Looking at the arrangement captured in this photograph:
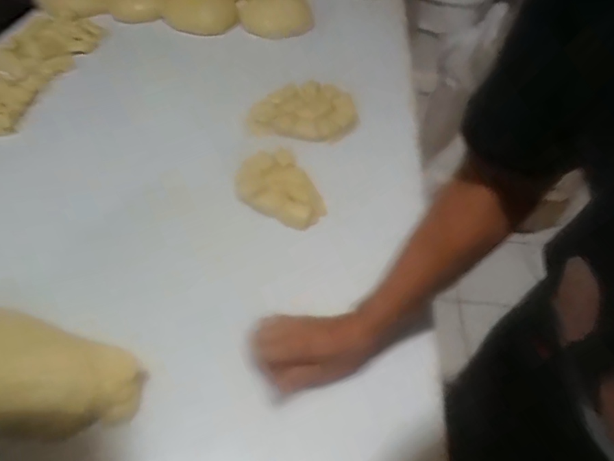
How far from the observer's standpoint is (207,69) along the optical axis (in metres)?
1.181

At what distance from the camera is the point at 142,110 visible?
1.190 metres

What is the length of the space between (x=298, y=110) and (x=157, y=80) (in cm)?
52.5

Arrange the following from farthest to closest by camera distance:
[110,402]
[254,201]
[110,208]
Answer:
[110,208]
[254,201]
[110,402]

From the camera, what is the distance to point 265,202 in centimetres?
69.6

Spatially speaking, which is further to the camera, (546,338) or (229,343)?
(229,343)

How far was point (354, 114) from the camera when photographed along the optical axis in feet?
2.756

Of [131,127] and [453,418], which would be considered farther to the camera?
[131,127]

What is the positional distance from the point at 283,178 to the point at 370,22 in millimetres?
889

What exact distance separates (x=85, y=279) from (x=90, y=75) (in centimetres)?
50.6

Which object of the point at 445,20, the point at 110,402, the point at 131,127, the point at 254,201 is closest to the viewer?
the point at 110,402

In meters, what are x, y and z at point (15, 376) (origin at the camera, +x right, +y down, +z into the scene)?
(-0.292, 0.146, 0.424)

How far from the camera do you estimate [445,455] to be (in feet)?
1.546

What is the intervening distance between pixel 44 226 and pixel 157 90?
508 millimetres

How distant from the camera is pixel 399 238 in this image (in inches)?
35.50

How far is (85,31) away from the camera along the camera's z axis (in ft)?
3.501

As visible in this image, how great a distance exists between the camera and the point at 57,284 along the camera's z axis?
875 mm

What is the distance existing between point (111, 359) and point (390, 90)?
135.8 cm

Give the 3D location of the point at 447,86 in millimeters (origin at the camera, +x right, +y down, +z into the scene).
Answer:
(482, -494, 1478)

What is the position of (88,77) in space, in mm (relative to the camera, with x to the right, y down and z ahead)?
(-539, -377, 1051)

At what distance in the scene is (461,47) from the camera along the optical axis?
57.55 inches

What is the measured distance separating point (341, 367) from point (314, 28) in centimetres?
104.5
